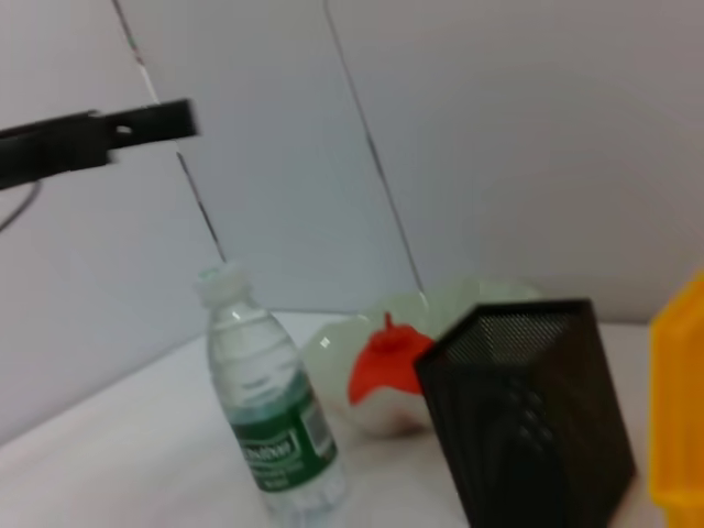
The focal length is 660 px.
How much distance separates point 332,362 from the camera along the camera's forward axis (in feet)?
1.947

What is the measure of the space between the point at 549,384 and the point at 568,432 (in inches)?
1.15

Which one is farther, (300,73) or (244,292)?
(300,73)

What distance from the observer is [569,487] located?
32.2cm

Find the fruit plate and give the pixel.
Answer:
(353, 347)

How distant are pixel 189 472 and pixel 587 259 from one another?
379 millimetres

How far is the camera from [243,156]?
0.846 meters

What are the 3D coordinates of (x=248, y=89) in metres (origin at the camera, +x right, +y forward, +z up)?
(-0.129, 0.779, 0.206)

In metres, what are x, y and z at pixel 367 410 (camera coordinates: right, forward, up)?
(0.006, 0.474, -0.103)

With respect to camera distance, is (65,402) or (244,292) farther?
(65,402)

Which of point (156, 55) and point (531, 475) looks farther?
point (156, 55)

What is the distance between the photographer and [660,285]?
0.511 m

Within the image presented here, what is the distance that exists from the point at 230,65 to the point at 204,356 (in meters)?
0.370

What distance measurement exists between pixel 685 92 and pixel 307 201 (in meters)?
0.446

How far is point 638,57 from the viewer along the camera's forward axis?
0.447 m

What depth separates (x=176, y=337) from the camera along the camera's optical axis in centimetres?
96.6

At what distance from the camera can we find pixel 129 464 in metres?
0.634

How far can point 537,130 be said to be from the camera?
1.714ft
